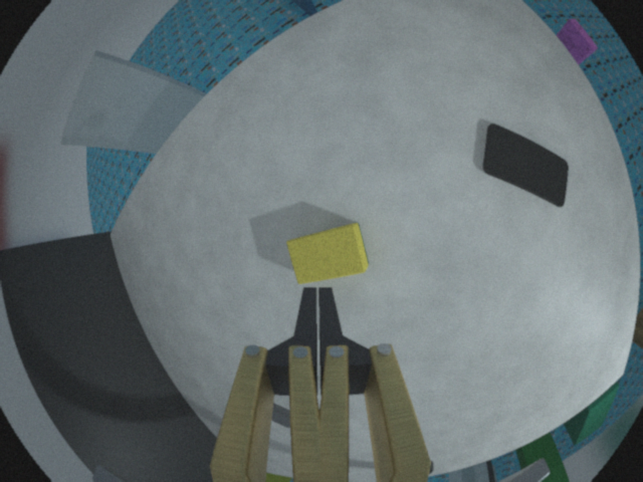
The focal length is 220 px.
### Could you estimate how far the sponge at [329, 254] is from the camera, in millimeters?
Approx. 253 mm

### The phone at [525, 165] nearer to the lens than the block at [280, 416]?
Yes

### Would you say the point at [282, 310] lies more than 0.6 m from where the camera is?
No

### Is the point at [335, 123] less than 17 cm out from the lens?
No

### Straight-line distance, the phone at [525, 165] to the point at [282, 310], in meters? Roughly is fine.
Approx. 0.39 m

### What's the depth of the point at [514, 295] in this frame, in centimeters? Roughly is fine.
Approx. 22 cm

